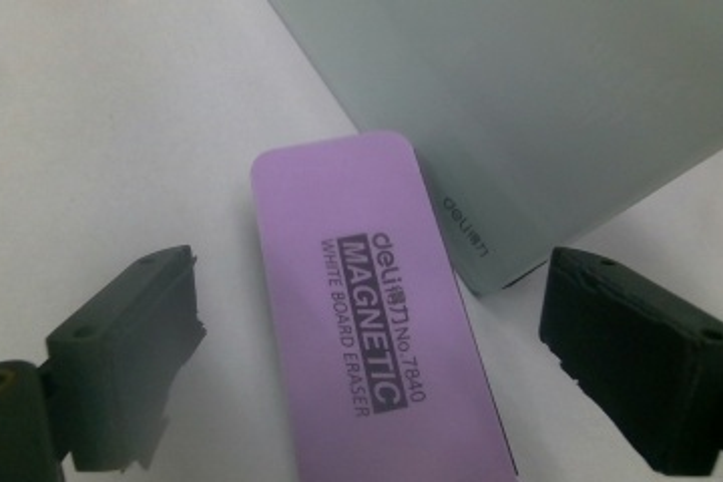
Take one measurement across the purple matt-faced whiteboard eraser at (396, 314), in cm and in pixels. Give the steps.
Physical span ~ 4.8 cm
Endpoints: (277, 334), (462, 303)
Span in the image = sqrt((462 - 277)**2 + (334 - 303)**2) = 188 px
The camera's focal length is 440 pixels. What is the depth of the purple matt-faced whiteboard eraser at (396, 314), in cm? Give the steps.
Depth = focal length * physical span / span in the image = 440 * 4.8 / 188 = 11.2 cm
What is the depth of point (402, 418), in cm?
10.4
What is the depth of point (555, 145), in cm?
10.8
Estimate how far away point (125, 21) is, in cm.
18.4
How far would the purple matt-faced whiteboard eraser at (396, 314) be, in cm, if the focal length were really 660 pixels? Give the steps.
Depth = focal length * physical span / span in the image = 660 * 4.8 / 188 = 16.9 cm
